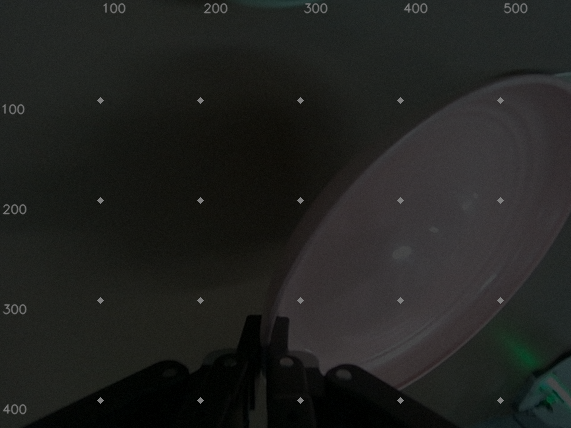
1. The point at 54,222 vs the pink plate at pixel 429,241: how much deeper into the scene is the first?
The point at 54,222 is 4 cm farther back.
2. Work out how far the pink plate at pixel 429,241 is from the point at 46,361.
I'd say 33 cm.
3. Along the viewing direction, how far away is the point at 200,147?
It's 25 cm away.
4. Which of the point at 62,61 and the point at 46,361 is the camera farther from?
The point at 46,361 is further.
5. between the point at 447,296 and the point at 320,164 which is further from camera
I'd go with the point at 320,164.
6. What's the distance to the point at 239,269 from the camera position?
Roughly 32 cm.
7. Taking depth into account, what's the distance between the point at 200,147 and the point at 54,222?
About 12 cm, straight-line.
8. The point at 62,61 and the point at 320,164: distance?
I get 19 cm.
